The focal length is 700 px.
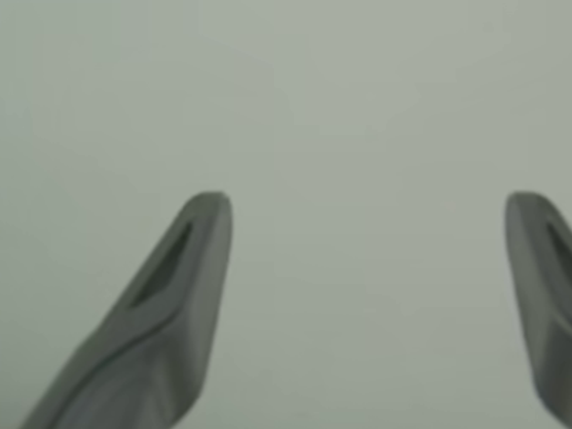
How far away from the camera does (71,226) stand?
595 mm

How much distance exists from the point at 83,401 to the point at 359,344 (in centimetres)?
50.8

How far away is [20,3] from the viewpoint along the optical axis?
0.564 metres

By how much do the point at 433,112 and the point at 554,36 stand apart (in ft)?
0.343

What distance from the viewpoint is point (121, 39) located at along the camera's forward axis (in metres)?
0.553

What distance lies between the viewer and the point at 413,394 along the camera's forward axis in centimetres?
57.0

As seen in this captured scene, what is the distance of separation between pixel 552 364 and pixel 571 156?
1.514ft

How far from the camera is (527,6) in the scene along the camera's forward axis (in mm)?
488

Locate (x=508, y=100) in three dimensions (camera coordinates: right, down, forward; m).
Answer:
(0.167, -0.086, 0.505)

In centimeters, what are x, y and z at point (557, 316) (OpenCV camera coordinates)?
(3.3, 1.2, 8.3)

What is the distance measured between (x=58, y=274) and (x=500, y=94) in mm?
389

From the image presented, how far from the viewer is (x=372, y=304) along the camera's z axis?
56.0cm

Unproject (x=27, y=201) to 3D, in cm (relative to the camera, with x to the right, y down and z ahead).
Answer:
(-21.1, -1.2, 59.9)

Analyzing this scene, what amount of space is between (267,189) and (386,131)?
0.345 feet

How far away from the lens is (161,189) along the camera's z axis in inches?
22.56

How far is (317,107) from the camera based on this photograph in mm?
534

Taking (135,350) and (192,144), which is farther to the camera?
(192,144)

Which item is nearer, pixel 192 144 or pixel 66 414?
pixel 66 414

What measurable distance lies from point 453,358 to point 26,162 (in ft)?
1.253

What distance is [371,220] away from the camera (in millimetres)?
545
